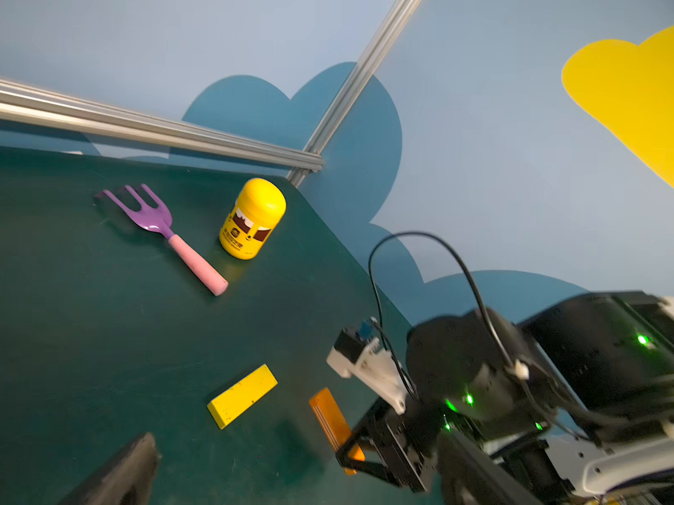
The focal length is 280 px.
How far laterally do the gripper fingers have to travel to be aligned with the fork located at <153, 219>? Roughly is fine.
19 centimetres to the left.
Which is nearer the gripper: the yellow block located at <252, 388>, or the pink handle?
The yellow block.
Distance from the jaw tips to the orange block located at <327, 405> along the approach axis? Roughly is fine.
17 centimetres.
Measured only along the gripper's pointing direction, how far away from the fingertips is the fork? Roughly is fine.
31 centimetres.
